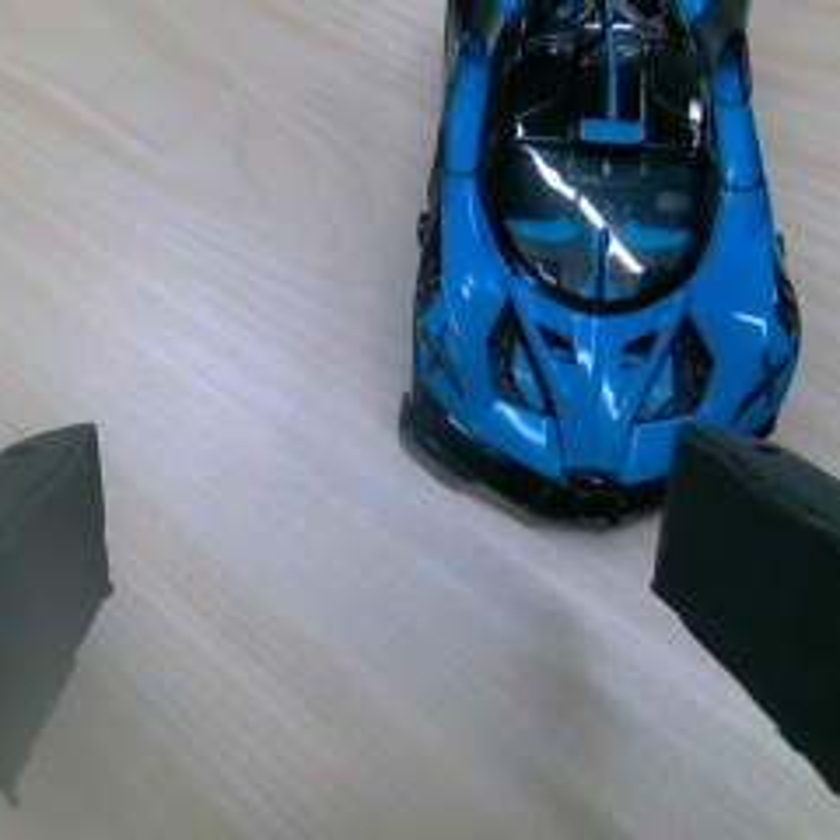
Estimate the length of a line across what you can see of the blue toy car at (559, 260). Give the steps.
Real size ≈ 6.4 cm
Edges: (421, 260), (782, 260)
Apparent size = 782 - 421 = 361 px
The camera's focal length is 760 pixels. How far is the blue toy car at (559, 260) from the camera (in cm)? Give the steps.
Depth = focal length · real size / apparent size = 760 · 6.4 / 361 = 13.5 cm
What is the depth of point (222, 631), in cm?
13.8
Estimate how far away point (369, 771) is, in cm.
12.6
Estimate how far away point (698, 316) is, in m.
0.133
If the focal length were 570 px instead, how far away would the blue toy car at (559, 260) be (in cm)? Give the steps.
Depth = focal length · real size / apparent size = 570 · 6.4 / 361 = 10.1 cm
